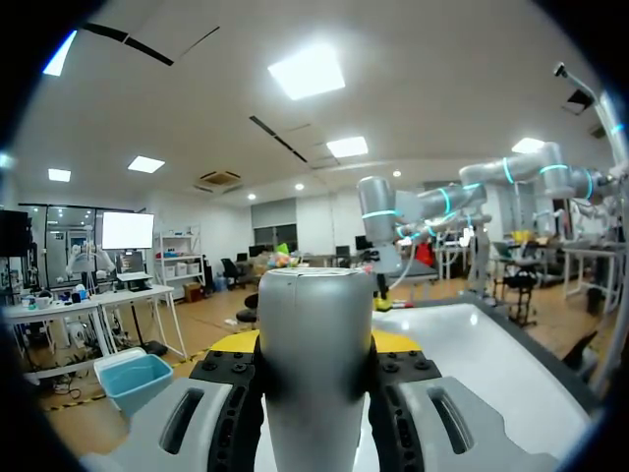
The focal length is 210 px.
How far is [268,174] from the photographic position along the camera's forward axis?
412.6 cm

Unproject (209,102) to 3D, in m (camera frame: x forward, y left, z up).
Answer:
(1.654, 1.197, 1.539)

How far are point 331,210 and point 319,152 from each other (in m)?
2.073

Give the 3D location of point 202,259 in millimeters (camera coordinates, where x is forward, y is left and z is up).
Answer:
(4522, 2844, -380)

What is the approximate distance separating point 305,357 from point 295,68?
202.7 cm

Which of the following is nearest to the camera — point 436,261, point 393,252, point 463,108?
point 393,252

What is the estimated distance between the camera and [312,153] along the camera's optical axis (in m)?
3.384

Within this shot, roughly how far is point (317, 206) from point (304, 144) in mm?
2440

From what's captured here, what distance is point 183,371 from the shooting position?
1.300 metres

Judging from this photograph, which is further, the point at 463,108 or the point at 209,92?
the point at 463,108

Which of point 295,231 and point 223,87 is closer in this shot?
point 223,87

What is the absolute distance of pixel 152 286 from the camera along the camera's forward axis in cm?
153.8

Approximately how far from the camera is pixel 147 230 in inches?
63.05

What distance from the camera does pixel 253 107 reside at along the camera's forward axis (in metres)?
1.941

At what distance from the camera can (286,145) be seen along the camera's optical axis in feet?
9.802

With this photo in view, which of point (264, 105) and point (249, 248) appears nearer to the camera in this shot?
point (264, 105)

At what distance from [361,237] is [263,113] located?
365.5cm

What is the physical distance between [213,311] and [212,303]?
0.589m

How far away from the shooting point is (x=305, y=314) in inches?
2.84

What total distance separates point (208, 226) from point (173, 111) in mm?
3675

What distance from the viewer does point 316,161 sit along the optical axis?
12.282 ft

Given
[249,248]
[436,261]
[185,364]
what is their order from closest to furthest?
[185,364] → [436,261] → [249,248]

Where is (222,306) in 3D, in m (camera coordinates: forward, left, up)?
(3.477, 1.809, -1.174)
